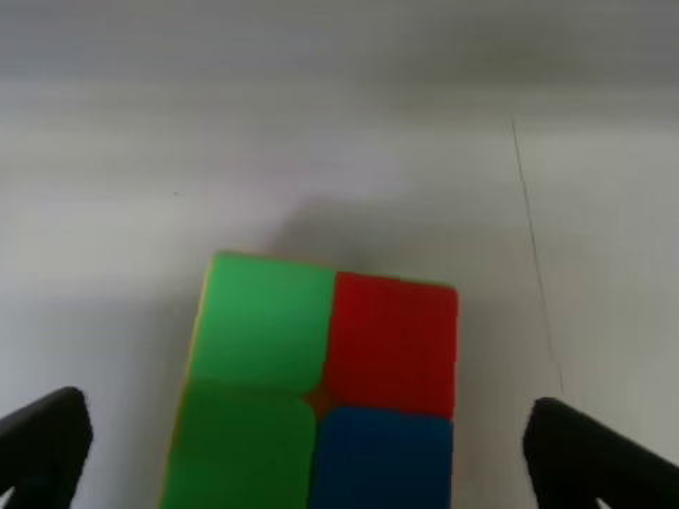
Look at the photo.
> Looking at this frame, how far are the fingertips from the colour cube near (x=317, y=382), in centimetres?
0.4
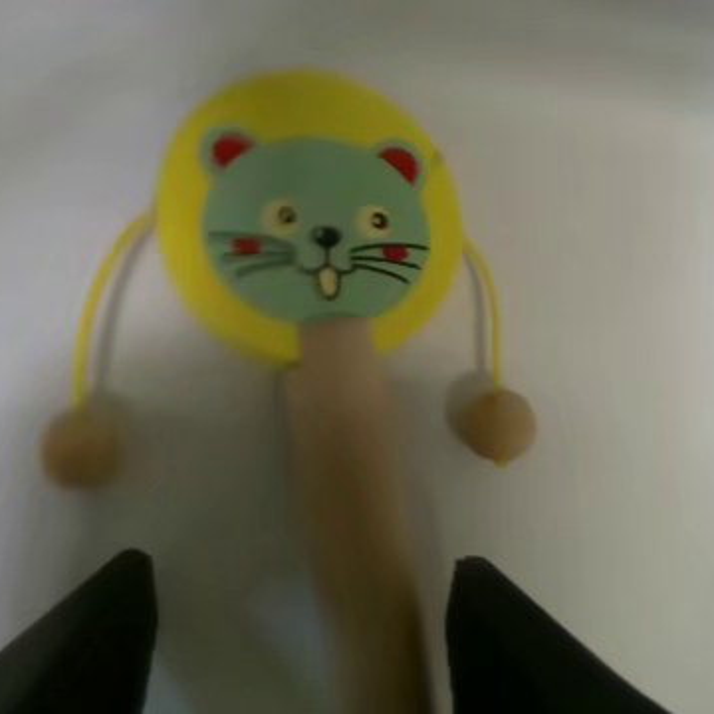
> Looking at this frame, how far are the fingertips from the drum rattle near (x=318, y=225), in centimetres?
5.5
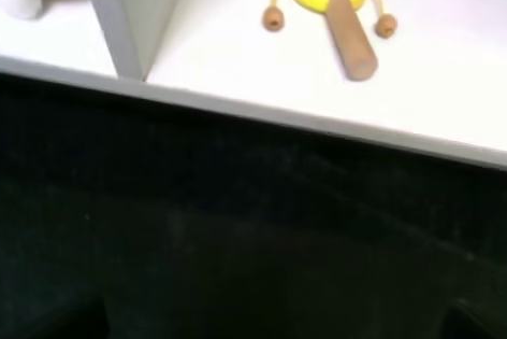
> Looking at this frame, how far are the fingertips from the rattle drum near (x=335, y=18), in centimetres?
16.2
